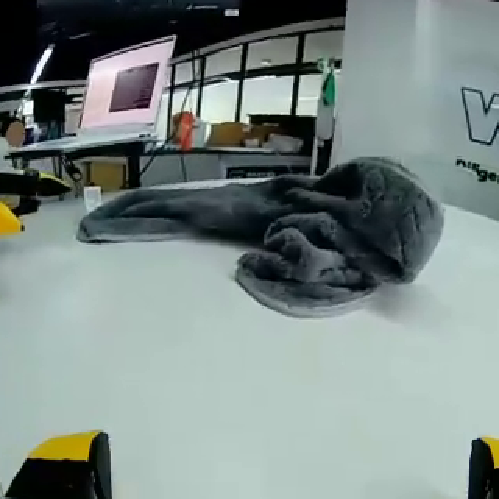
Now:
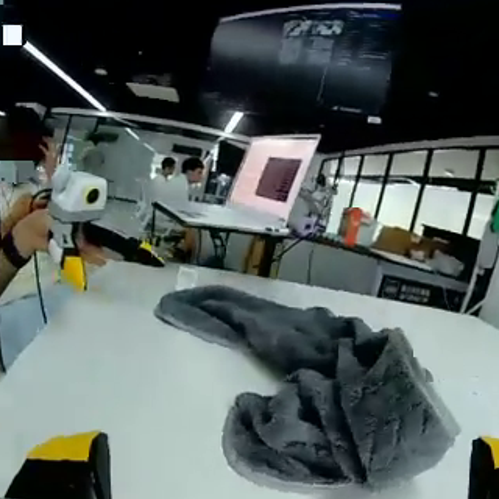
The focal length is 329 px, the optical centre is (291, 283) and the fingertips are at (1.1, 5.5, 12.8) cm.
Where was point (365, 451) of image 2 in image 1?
[395, 247]
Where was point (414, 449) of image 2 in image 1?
[429, 231]
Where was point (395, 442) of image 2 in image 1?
[416, 228]
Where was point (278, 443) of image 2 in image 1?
[313, 275]
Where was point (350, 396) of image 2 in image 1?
[359, 210]
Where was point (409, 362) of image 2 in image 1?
[398, 169]
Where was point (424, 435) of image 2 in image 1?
[433, 217]
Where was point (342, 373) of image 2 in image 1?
[327, 204]
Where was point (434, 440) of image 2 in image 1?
[437, 222]
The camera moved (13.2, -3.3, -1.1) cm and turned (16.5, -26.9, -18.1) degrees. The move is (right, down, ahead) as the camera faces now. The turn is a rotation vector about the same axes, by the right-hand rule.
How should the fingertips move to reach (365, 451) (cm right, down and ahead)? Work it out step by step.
In image 1: (395, 247)
Lens distortion: large, but it has little effect on this depth
Corrected for the turn = (395, 247) rotated by (-16.5, 26.9, 18.1) degrees = (610, 426)
Disparity in x = 610 − 365 = 245 px
Pixels from centre = 610 − 291 = 319 px
Depth = (focal length × move right − pixels from centre × move ahead) ÷ disparity = (329 × 13.2 − 319 × (-1.1)) ÷ 245 = (4342.8 − (-350.9)) ÷ 245 = 4693.7 ÷ 245 = 19.2 cm
Right of the camera ≈ 4.9 cm
Down from the camera ≈ 11.1 cm
From the fingertips = (right, down, depth) − fingertips = (4.9, 11.1, 19.2) − (1.1, 5.5, 12.8) = (3.8, 5.6, 6.4) cm
If I closed now, would that point be between the fingertips? no
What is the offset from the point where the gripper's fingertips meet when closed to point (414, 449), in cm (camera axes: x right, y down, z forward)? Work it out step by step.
In image 1: (429, 231)
Lens distortion: large, but it has little effect on this depth
Corrected for the turn = (429, 231) rotated by (-16.5, 26.9, 18.1) degrees = (680, 424)
Disparity in x = 680 − 414 = 266 px
Pixels from centre = 680 − 291 = 389 px
Depth = (focal length × move right − pixels from centre × move ahead) ÷ disparity = (329 × 13.2 − 389 × (-1.1)) ÷ 266 = (4342.8 − (-427.9)) ÷ 266 = 4770.7 ÷ 266 = 17.9 cm
Right of the camera ≈ 7.8 cm
Down from the camera ≈ 10.5 cm
From the fingertips = (right, down, depth) − fingertips = (7.8, 10.5, 17.9) − (1.1, 5.5, 12.8) = (6.7, 5.0, 5.1) cm
If I closed now, would that point be between the fingertips? no
